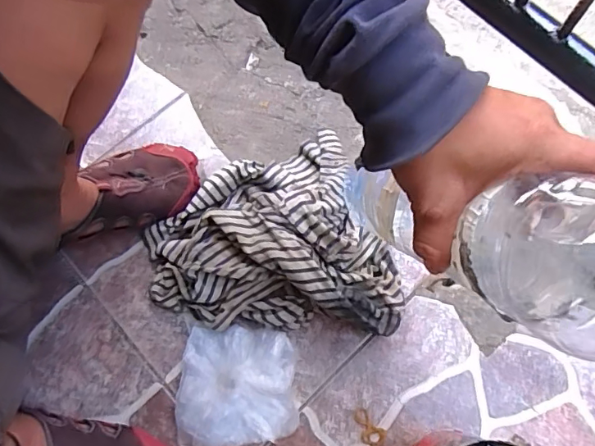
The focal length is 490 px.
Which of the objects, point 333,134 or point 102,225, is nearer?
point 102,225

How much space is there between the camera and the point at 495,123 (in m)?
0.239

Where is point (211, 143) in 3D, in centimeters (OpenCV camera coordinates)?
(-11.2, -10.4, 63.7)

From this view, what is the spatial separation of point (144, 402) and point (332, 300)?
9.31 inches

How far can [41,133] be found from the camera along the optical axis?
343 millimetres

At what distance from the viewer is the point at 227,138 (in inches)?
25.43

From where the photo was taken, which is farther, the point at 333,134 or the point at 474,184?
the point at 333,134

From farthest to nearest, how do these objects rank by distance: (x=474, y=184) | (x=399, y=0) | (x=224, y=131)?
(x=224, y=131), (x=474, y=184), (x=399, y=0)

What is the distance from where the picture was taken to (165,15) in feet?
2.382

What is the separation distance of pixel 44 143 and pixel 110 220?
0.698ft

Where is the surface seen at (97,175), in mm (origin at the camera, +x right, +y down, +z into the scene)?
(-236, -57, 576)

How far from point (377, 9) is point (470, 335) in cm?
41.9

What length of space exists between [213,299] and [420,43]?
362mm

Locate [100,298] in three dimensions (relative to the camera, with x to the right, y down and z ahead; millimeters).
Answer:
(-232, 88, 574)

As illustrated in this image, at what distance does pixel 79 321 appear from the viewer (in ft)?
1.868

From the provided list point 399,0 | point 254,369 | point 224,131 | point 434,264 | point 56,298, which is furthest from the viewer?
point 224,131

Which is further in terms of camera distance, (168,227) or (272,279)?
(168,227)

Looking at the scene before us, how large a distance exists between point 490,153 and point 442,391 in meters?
0.361

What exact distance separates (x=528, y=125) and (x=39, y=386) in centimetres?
55.0

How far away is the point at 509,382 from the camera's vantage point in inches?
20.65

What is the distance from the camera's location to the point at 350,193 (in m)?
0.567

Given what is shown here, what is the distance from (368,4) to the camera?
22.0 cm

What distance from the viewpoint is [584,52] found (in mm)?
523
